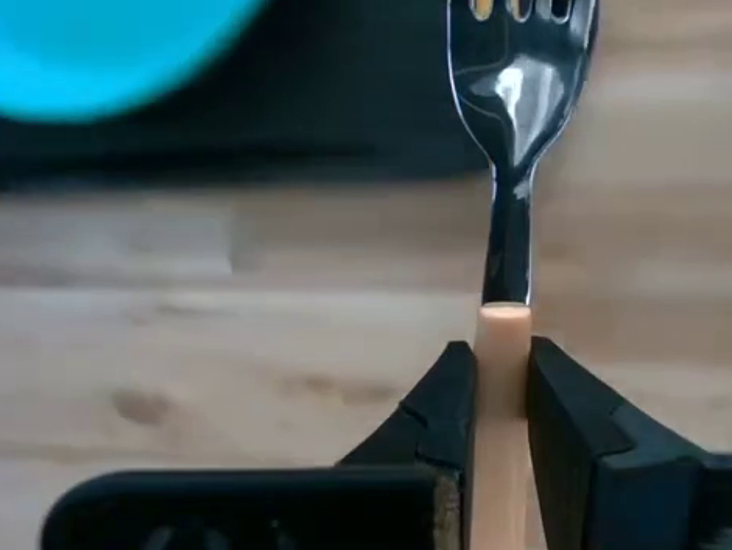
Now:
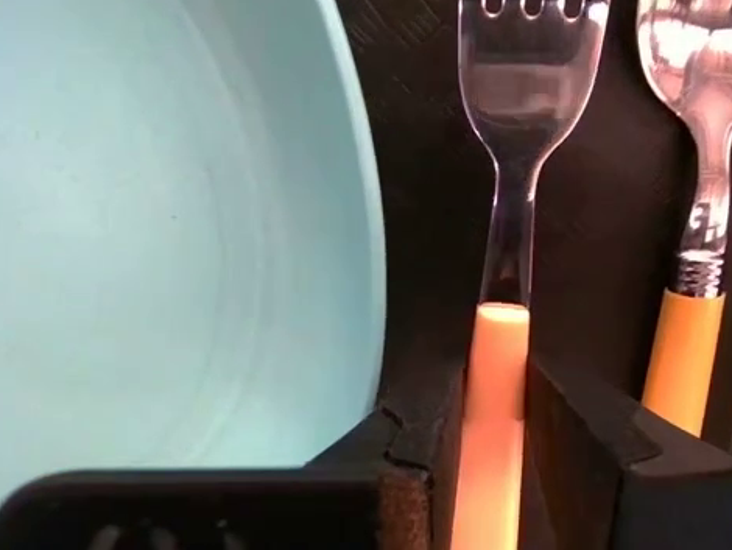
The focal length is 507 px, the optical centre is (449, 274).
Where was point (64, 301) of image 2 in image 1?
out of view
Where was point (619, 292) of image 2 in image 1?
out of view
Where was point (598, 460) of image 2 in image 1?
on the gripper
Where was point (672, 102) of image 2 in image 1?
out of view
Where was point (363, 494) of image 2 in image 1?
on the gripper
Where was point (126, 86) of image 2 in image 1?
out of view
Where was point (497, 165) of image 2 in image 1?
moved
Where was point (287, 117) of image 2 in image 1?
out of view
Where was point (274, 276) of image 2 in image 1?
out of view
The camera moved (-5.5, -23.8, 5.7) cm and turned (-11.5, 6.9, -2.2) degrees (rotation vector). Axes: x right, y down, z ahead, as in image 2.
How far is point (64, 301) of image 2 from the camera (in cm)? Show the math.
In image 1: out of view, so can't triangulate
Depth by eye: about 12.9 cm
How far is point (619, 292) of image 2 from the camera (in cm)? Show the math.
In image 1: out of view, so can't triangulate
Depth by eye: about 12.5 cm
